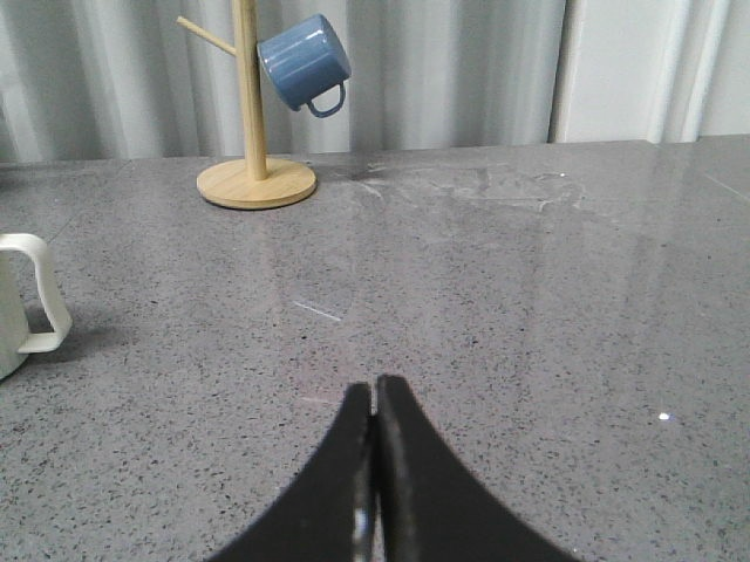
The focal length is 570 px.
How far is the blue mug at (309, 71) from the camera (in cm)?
57.0
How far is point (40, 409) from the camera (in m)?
0.322
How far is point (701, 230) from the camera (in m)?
0.517
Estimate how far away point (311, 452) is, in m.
0.288
